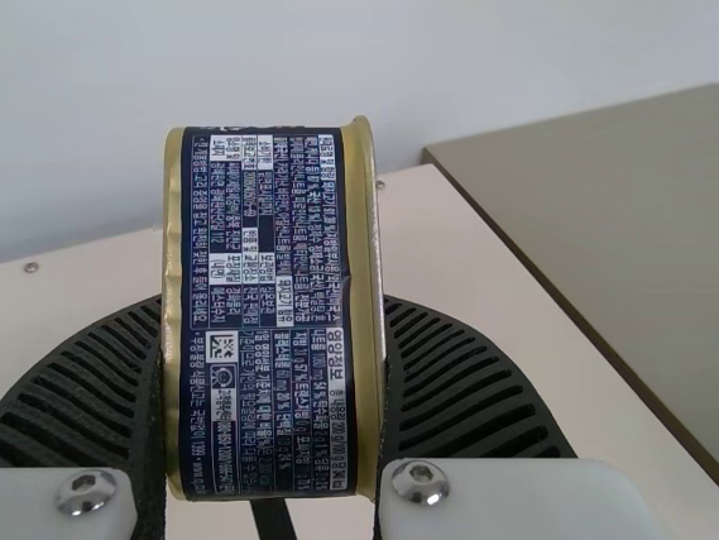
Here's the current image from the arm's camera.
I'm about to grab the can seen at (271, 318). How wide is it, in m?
about 0.045 m
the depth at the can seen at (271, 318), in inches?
about 4.0 in
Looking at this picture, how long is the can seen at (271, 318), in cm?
about 7.7 cm
